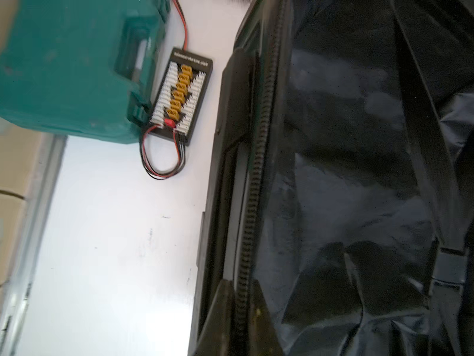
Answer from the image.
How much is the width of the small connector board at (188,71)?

6.6 cm.

